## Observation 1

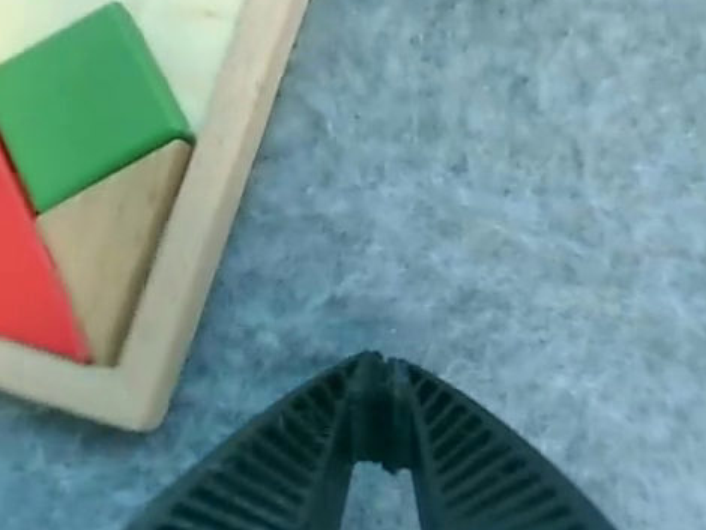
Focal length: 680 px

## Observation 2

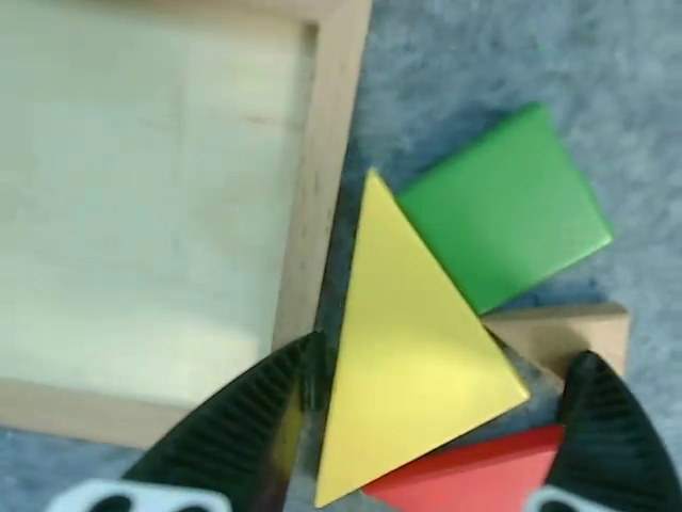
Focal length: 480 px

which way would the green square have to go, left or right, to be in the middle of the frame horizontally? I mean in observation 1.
Right
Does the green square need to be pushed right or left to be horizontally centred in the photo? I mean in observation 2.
Left
